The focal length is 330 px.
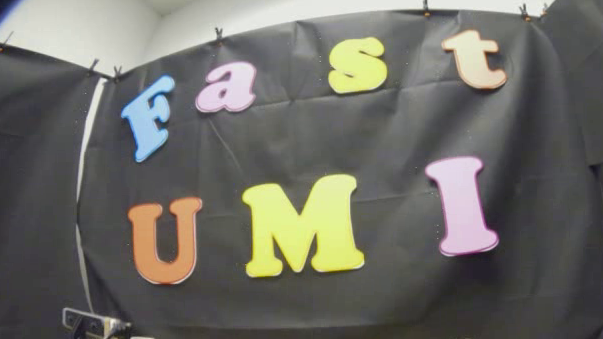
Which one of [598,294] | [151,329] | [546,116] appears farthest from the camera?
[151,329]

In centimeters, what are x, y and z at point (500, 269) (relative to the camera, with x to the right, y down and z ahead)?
(55.0, 30.8, 73.5)

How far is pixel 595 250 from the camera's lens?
24.22 inches

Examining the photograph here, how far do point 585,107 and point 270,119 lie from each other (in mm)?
1034

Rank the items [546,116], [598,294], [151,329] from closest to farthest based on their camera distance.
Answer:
[598,294], [546,116], [151,329]

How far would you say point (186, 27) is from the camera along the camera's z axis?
143.1 centimetres

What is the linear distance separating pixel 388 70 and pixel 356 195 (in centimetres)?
50.5

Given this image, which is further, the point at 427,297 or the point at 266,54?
the point at 266,54

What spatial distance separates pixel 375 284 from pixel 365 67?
807 millimetres

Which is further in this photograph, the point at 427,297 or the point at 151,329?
the point at 151,329

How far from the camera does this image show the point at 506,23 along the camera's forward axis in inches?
37.75

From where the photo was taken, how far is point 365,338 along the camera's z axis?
0.786m

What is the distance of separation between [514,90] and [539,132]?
17.9 cm

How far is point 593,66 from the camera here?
64.3 cm

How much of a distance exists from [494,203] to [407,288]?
37.5 centimetres

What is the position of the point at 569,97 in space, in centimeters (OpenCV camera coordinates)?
(84.1, -33.3, 78.0)

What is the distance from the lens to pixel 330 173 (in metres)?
0.988

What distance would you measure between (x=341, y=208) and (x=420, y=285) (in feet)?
1.120

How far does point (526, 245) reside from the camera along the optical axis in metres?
0.728

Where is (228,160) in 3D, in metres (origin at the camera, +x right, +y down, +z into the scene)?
(-0.249, -0.041, 1.079)

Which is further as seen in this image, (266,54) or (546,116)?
(266,54)

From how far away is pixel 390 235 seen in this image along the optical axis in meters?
0.868

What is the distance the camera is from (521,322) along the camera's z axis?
2.143 feet
